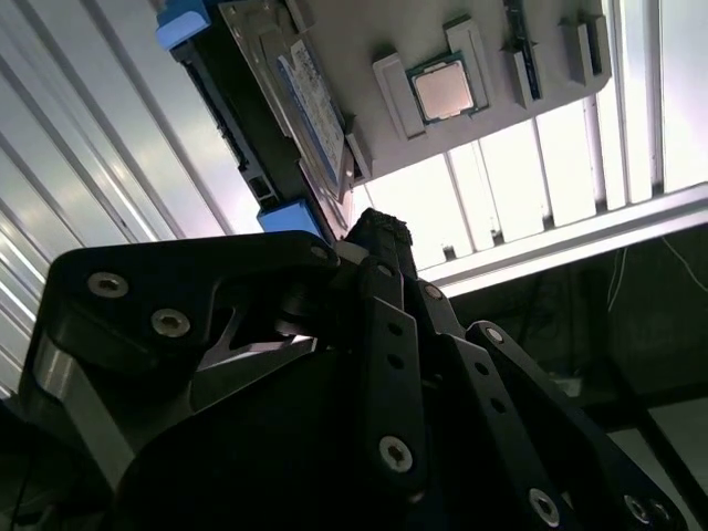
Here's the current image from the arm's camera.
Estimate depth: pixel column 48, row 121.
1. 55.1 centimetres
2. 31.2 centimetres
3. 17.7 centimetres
2

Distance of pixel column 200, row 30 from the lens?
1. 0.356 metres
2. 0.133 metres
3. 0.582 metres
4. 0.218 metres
2

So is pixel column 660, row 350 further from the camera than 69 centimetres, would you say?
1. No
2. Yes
2

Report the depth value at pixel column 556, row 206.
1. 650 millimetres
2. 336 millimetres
2

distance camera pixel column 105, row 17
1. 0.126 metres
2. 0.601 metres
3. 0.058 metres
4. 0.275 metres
4

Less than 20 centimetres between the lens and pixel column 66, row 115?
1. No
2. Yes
1

